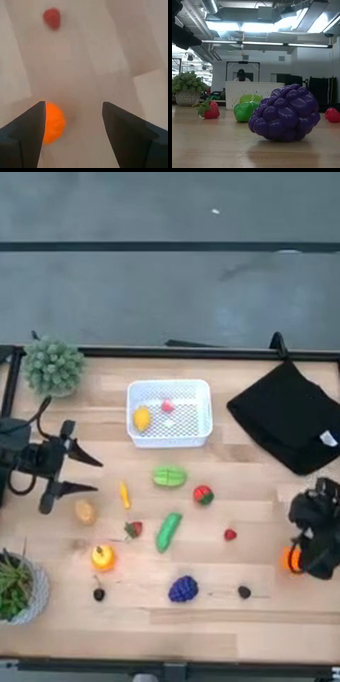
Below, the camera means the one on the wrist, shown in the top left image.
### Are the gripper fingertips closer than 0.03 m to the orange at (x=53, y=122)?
No.

